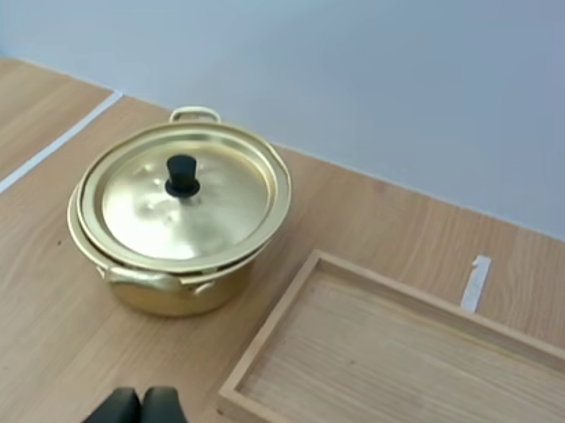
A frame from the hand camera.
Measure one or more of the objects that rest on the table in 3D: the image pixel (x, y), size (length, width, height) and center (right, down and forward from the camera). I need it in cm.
1. gold pot with lid: [176, 216]; [33.0, 16.4, 10.2]; [-7.1, -3.3, 47.4] cm

